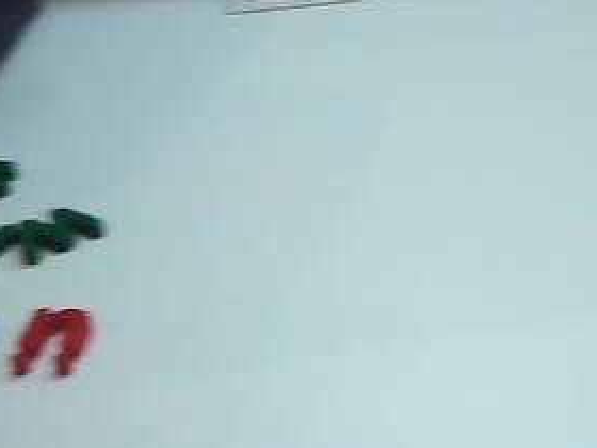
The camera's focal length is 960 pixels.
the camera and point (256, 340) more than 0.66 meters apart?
no
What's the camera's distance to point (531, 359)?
Point (531, 359) sits about 30.9 centimeters away.
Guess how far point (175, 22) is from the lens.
Depth: 58.7 centimeters.
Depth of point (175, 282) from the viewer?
Point (175, 282) sits about 36.7 centimeters away.
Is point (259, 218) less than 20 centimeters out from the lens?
no
